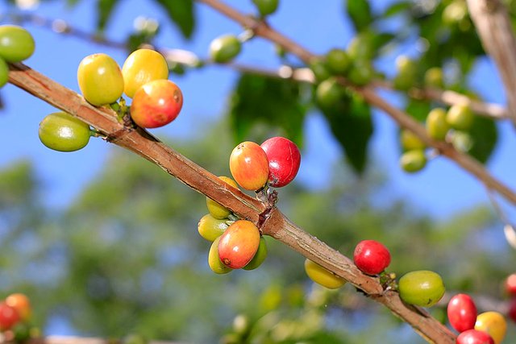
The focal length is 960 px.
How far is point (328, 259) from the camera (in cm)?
26.9
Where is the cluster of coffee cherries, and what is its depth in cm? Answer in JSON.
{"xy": [111, 90], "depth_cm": 25.7}
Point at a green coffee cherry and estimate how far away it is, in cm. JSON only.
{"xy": [437, 124], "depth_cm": 48.1}
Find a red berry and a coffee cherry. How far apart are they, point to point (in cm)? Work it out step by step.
Red berry: pixel (281, 160), depth ≈ 27.7 cm
Coffee cherry: pixel (64, 132), depth ≈ 26.3 cm
Gap across the image ≈ 6.1 cm
Depth gap = 27.7 − 26.3 = 1.4 cm
Total distance = √(gap across the image² + depth gap²) = √(6.1² + 1.4²) = 6.3 cm
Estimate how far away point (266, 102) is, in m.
0.631
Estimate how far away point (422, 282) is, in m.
0.288
